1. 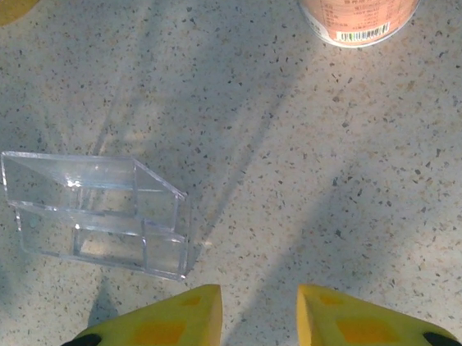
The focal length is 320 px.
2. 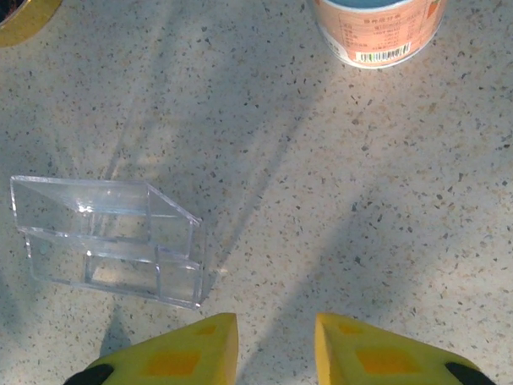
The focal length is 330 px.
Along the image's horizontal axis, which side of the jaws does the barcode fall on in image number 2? Right
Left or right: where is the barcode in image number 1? Right
